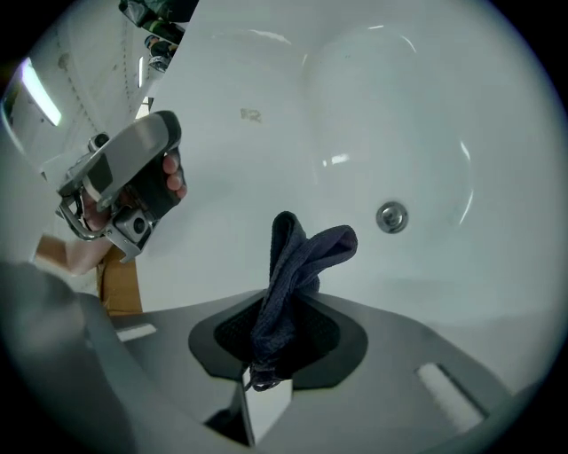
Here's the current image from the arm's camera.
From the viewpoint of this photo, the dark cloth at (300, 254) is 10.0 centimeters away.
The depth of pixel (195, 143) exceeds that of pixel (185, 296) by 4.0 centimeters.
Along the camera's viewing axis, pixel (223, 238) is 23.3 centimeters out.
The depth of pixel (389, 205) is 24.2 centimeters.
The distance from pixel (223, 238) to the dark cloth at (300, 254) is 18.1 centimeters.
